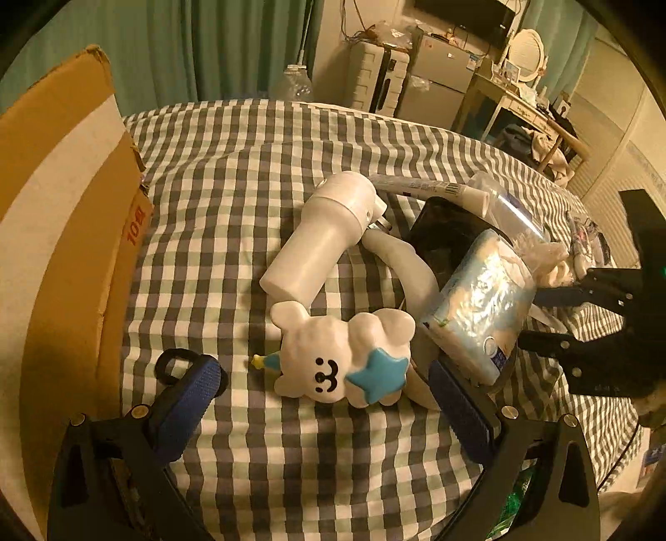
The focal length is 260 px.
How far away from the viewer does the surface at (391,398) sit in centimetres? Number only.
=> 11.6
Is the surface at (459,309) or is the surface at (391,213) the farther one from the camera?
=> surface at (391,213)
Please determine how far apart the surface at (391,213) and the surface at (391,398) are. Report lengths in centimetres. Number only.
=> 14.2
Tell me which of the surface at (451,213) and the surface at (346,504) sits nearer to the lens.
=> surface at (346,504)
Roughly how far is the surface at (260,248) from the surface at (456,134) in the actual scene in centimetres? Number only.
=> 25.9
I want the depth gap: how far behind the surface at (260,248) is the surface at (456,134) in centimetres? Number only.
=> 6.9
